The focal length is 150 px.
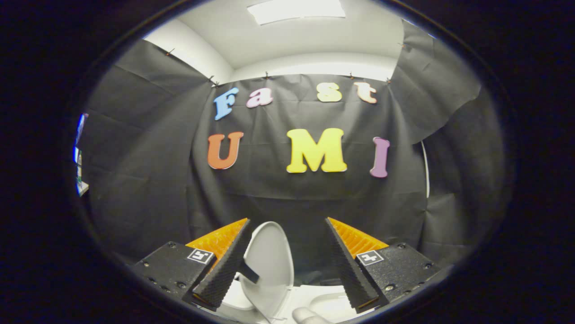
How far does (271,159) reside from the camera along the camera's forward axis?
976 millimetres

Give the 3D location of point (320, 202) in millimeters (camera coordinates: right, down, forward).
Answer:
(185, 285, 889)

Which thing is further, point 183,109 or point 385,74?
point 385,74

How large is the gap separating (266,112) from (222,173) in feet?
2.078

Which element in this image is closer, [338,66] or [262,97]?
[262,97]

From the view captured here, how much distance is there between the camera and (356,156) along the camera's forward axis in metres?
0.899

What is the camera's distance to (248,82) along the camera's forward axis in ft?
3.808

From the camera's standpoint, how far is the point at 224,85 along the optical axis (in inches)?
46.48

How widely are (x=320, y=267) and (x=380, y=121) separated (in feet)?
4.461

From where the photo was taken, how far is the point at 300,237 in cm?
87.2

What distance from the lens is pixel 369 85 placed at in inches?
37.92

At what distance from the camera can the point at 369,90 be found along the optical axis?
946 millimetres

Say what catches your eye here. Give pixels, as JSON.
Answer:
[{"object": "white toilet", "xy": [330, 303]}, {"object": "ceiling light", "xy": [297, 10]}, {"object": "black cloth wall", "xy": [148, 180]}, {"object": "lid", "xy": [272, 261]}]

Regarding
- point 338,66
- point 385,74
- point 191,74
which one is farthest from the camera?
point 338,66

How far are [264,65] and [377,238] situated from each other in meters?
2.579

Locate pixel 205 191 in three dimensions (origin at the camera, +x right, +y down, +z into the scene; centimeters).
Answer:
(-67.0, 24.0, 96.5)

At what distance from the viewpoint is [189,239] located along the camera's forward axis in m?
0.897

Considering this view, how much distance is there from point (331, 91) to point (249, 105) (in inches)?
27.09
